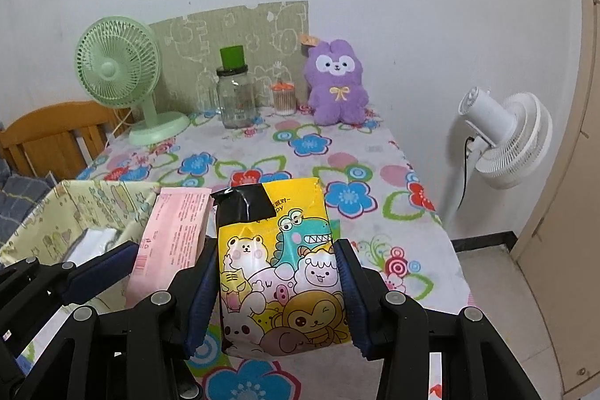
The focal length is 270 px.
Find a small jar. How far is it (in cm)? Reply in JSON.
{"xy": [236, 100], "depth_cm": 59.1}
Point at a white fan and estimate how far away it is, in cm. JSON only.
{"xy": [508, 140], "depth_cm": 50.4}
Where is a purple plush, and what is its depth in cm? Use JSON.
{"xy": [332, 68], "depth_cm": 57.7}
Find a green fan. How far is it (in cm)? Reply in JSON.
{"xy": [118, 60], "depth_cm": 45.7}
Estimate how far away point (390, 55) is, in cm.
63.4
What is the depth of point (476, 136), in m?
0.581
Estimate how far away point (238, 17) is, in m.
0.610
